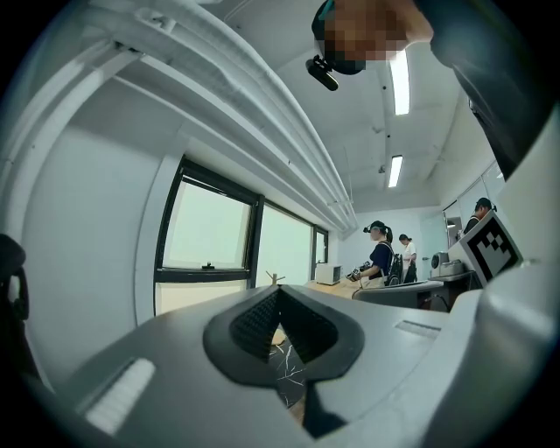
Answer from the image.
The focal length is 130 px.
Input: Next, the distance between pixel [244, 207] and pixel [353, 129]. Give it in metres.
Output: 2.41 meters.
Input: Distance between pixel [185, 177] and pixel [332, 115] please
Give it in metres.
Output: 2.36 meters.
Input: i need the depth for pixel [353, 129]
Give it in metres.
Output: 1.96 meters.
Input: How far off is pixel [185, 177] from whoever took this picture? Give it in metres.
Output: 0.87 meters.
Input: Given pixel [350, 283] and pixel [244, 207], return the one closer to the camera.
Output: Pixel [244, 207].
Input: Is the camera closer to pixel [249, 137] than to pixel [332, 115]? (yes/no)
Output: Yes.
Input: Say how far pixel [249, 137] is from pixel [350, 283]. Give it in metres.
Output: 2.15 meters.
